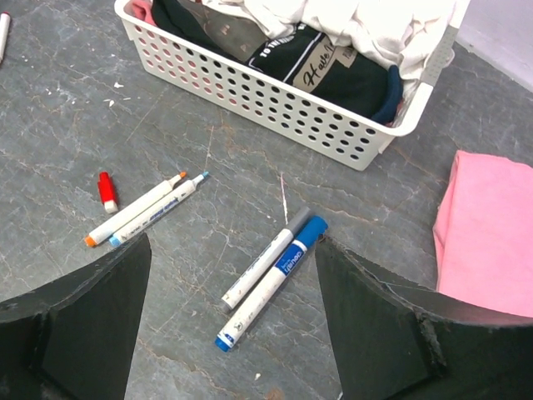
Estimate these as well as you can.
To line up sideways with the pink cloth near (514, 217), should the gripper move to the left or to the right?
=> right
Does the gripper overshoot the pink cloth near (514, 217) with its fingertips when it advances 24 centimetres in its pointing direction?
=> yep
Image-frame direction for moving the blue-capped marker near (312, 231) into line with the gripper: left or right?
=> left
